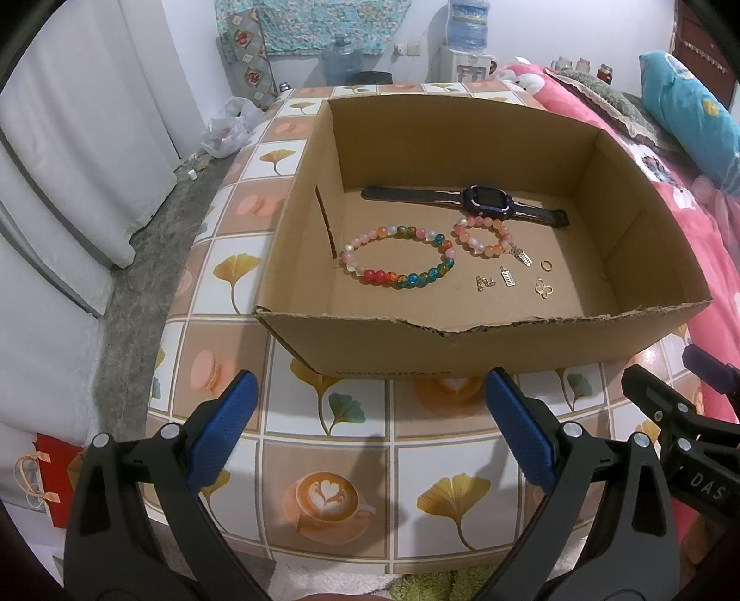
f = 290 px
(1) Locate the dark smartwatch with one point.
Solution: (490, 202)
(2) Estimate the distance that separates the spot at pixel (321, 72) and the spot at pixel (390, 117). [mm]
Solution: about 1775 mm
(3) How far from the spot at pixel (153, 196) is the spot at pixel (396, 518)? [mm]
Solution: about 1582 mm
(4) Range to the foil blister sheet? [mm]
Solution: not found
(5) Do you see an open cardboard box anywhere?
Solution: yes
